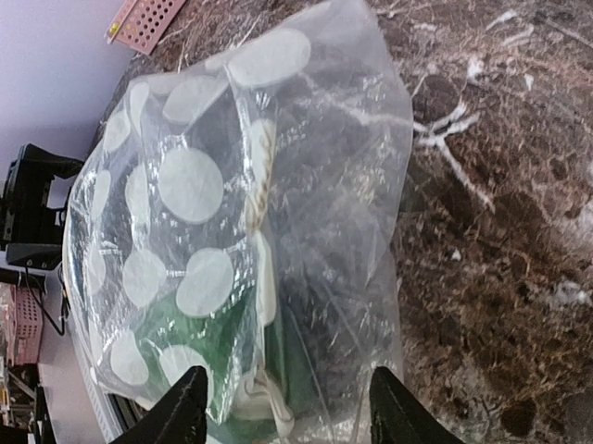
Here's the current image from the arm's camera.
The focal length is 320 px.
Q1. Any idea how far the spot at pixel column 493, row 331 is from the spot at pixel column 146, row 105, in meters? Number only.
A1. 0.196

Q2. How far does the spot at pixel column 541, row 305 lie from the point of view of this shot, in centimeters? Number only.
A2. 9.7

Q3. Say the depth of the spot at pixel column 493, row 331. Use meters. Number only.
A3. 0.108

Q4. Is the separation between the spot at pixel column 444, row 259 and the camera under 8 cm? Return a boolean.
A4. False

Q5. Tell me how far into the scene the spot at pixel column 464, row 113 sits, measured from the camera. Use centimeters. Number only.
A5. 13.5

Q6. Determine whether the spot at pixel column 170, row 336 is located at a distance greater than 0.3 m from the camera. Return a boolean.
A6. False

